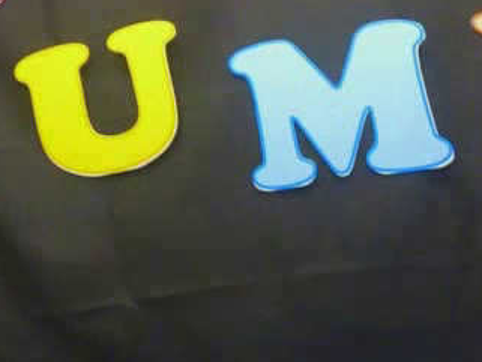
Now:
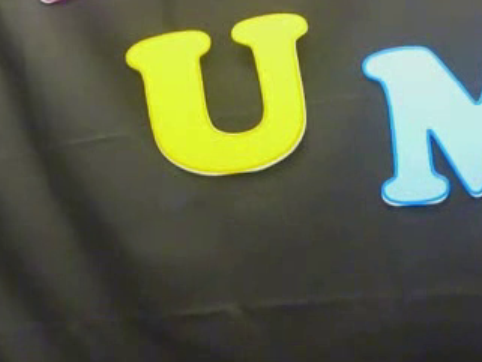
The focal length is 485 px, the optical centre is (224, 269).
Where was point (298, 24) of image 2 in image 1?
[167, 29]
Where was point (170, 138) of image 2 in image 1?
[55, 145]
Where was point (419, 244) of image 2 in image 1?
[294, 226]
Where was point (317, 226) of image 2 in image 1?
[192, 216]
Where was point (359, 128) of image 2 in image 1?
[230, 121]
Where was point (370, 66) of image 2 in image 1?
[235, 63]
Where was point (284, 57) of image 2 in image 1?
[155, 61]
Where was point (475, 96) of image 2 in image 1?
[334, 82]
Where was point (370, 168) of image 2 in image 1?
[242, 158]
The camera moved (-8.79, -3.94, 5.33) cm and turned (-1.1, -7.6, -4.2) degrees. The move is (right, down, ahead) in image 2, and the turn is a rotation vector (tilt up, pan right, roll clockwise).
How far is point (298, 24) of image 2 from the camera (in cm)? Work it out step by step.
Match in image 1: (167, 29)
Lens distortion: too large to triangulate
Depth ≈ 70.4 cm
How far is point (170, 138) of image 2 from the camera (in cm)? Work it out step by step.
Match in image 1: (55, 145)
Lens distortion: too large to triangulate
Depth ≈ 79.7 cm
